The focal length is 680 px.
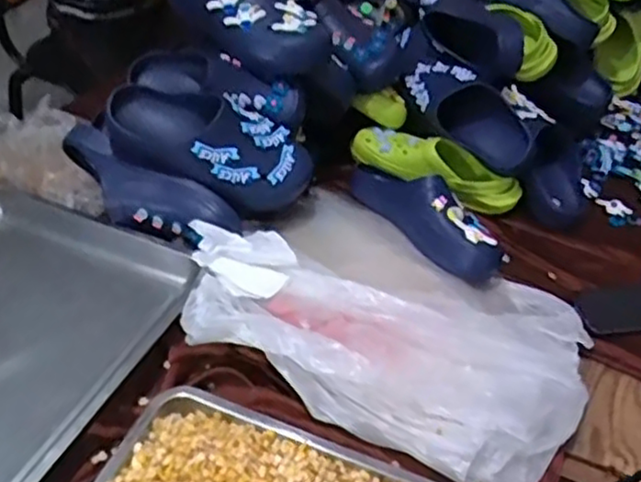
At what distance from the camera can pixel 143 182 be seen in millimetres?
949

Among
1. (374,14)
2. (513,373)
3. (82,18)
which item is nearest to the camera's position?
(513,373)

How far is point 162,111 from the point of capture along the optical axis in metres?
0.95

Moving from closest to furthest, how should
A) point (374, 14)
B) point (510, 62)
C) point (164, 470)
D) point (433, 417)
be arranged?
point (164, 470) → point (433, 417) → point (510, 62) → point (374, 14)

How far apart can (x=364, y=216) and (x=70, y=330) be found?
438 millimetres

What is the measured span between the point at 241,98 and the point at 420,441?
0.54 m

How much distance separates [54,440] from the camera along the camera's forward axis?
69.9cm

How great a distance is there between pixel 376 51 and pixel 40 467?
0.81 m

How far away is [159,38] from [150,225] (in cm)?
90.9

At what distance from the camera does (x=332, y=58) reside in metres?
1.09

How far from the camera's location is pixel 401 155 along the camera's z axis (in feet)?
3.75

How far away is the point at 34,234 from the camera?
0.98 metres

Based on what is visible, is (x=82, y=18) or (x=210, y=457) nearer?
(x=210, y=457)

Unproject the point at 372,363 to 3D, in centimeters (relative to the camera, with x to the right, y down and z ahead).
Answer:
(6.0, 14.1, 78.1)

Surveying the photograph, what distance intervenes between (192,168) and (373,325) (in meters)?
0.33

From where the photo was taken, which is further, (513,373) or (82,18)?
(82,18)

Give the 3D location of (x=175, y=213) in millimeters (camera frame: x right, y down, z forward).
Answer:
(-199, -37, 936)

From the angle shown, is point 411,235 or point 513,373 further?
point 411,235

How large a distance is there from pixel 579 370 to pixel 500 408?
0.617 feet

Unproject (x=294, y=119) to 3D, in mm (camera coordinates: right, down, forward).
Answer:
(-39, -182, 1017)

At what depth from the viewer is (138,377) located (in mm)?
846

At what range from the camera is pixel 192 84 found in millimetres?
1040

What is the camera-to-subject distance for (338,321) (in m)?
0.84
